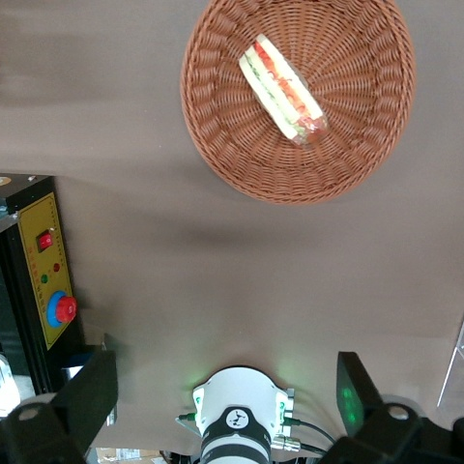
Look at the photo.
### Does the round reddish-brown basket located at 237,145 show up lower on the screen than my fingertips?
No.

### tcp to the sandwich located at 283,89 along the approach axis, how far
The sandwich located at 283,89: 300 millimeters.

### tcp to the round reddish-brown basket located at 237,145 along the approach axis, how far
The round reddish-brown basket located at 237,145: 405 millimeters.

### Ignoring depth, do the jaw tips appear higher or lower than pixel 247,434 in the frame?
In the frame, the jaw tips appear higher than pixel 247,434.

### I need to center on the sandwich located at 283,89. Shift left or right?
Right, as far as I can tell.

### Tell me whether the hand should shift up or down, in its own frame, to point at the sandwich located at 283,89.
You'd move up.

